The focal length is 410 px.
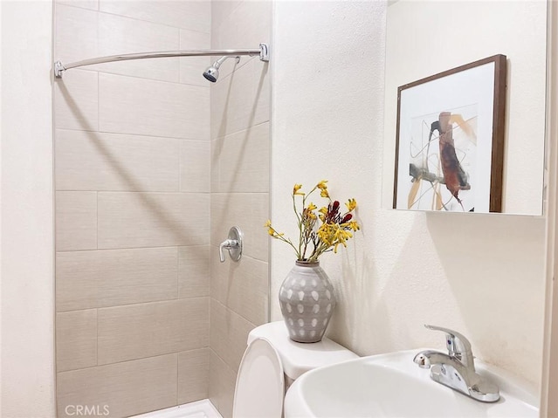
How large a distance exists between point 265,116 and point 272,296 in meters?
0.69

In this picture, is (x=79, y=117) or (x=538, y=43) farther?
(x=79, y=117)

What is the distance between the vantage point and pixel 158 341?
6.53 feet

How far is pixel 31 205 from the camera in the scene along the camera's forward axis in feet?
5.65

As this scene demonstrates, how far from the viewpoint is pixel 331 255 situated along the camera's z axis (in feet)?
3.95

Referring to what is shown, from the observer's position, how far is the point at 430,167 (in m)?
0.84

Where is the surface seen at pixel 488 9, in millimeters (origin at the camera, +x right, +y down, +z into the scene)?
(374, -357, 731)

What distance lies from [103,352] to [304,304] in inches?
49.3

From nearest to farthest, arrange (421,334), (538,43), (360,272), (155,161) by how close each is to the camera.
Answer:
(538,43) < (421,334) < (360,272) < (155,161)

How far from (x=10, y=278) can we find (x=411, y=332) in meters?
1.60

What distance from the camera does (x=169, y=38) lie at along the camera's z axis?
198 cm

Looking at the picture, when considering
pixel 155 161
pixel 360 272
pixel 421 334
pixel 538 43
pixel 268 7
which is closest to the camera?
pixel 538 43

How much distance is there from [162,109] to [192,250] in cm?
70

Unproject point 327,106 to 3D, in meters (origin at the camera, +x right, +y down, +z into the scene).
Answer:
(0.15, -0.31, 1.22)

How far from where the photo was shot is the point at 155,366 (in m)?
1.99

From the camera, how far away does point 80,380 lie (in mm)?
1837

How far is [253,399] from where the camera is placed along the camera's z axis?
47.4 inches

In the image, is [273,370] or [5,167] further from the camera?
[5,167]

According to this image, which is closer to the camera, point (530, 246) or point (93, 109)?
point (530, 246)

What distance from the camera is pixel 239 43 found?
5.83ft

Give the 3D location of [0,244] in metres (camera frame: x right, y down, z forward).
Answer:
(-1.14, 0.15, 1.68)

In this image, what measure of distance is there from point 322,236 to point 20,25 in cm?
158

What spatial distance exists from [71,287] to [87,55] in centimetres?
103
